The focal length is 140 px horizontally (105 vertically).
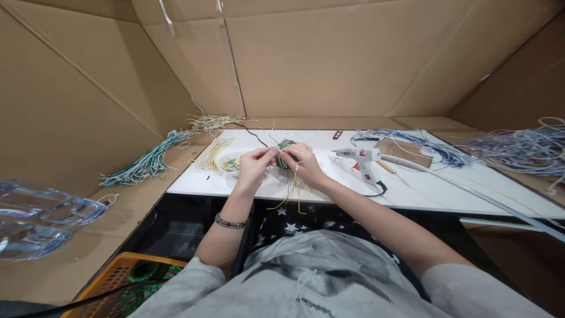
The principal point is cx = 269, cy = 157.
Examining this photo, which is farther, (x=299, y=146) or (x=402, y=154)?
(x=402, y=154)

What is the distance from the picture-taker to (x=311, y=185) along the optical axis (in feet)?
0.956

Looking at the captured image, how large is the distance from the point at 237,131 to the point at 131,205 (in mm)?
454

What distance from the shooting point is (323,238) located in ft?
1.208

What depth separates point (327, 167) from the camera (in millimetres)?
396

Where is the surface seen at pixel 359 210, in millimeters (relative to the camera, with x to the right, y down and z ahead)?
(164, 128, 253)

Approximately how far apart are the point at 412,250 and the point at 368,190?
0.465 feet

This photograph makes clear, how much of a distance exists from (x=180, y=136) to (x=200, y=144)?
120mm

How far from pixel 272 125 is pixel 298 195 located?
467 mm

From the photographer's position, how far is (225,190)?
34.7 centimetres

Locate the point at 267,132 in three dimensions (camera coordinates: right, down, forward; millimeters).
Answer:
(-9, -146, 601)

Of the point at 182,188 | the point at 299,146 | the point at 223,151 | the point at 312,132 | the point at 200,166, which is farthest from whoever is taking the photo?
the point at 312,132

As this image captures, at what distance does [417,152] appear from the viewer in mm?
412

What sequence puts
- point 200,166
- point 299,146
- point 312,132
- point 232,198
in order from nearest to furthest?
point 232,198 → point 299,146 → point 200,166 → point 312,132

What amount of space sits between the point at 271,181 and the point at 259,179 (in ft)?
0.283

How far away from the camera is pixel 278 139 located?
53.3cm

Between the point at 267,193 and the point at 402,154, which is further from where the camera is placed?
the point at 402,154

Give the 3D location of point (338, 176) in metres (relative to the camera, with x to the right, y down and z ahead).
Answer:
(0.182, 0.066, 0.365)

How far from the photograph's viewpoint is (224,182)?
36.4 centimetres

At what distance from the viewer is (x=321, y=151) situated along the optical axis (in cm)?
45.8

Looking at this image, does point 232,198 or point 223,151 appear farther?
point 223,151

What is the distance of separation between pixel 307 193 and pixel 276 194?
72 mm

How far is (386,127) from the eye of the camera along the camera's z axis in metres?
0.579
